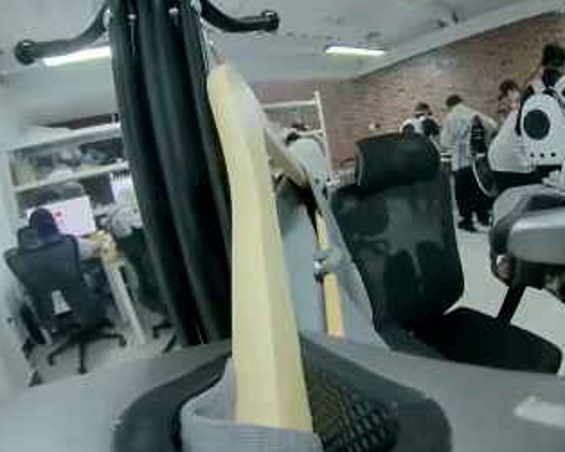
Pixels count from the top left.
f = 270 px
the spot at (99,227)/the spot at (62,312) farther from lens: the spot at (99,227)
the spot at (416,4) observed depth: 2.33 m
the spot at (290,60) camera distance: 3.62 m
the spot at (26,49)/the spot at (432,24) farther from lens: the spot at (432,24)
